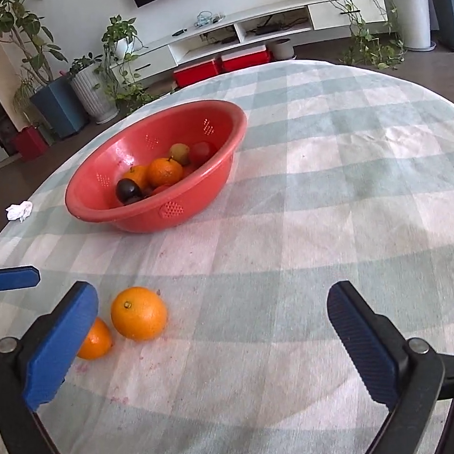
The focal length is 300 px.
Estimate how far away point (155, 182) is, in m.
0.295
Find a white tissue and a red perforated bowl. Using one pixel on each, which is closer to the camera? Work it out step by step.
White tissue: pixel (17, 211), depth ≈ 40.2 cm
Red perforated bowl: pixel (219, 122), depth ≈ 31.1 cm
Depths: 31.1 < 40.2
Answer: red perforated bowl
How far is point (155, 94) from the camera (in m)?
2.192
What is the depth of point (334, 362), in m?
0.135
